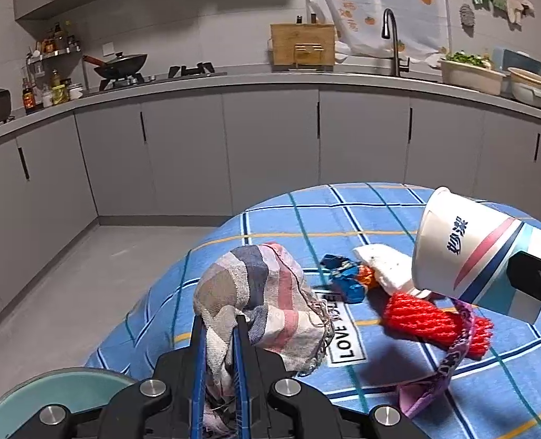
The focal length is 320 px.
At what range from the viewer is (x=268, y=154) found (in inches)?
58.65

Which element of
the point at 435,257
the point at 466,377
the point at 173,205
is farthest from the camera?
the point at 173,205

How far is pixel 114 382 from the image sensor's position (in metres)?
0.235

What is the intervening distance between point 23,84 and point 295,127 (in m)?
1.761

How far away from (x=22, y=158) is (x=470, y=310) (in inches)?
60.83

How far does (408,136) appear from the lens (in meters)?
1.381

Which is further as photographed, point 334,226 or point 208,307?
point 334,226

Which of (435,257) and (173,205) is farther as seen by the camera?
(173,205)

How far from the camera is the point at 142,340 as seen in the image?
1.181 ft

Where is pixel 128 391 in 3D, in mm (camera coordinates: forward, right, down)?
(68, -35, 44)

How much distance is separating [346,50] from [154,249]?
158.3 centimetres

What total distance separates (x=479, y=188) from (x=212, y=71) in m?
1.539

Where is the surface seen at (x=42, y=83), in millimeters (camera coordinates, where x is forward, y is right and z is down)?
(1645, -1469, -968)

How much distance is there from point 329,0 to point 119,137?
4.792ft

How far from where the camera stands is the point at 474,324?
0.223 metres

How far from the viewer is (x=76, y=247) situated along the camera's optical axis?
1538 mm

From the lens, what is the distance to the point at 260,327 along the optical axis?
130 millimetres

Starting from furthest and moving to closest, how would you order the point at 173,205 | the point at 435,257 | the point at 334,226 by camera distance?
the point at 173,205, the point at 334,226, the point at 435,257

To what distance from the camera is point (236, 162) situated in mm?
1517

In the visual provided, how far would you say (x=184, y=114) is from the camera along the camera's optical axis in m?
1.423

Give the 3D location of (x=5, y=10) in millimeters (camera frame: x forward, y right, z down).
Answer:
(1210, -1580, -1426)

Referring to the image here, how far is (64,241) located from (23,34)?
1.496 m

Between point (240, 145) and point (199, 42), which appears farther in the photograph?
point (199, 42)
